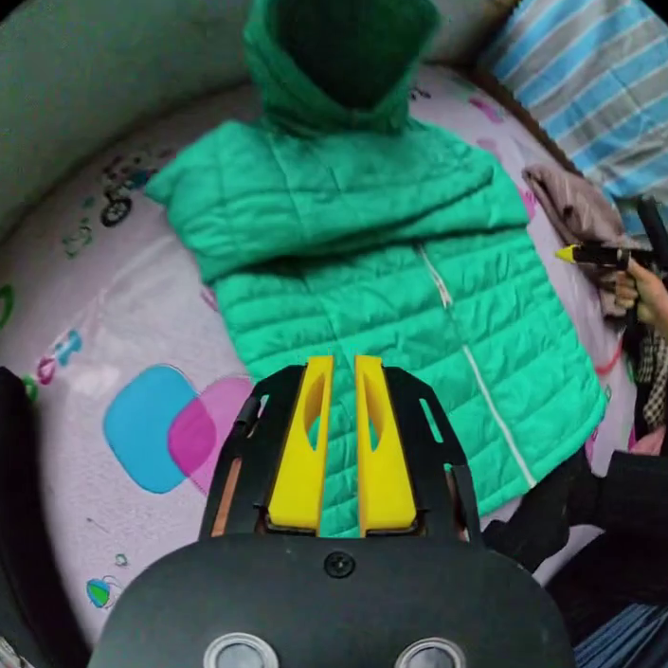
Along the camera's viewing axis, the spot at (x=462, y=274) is 12in out.
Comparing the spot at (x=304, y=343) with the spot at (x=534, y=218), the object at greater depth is the spot at (x=534, y=218).
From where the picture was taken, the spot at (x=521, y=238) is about 14in away.
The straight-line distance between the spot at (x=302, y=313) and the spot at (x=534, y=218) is 22in.
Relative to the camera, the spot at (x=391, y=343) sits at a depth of 10in.
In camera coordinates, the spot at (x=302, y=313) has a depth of 10in.
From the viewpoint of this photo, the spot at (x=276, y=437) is 3in away.
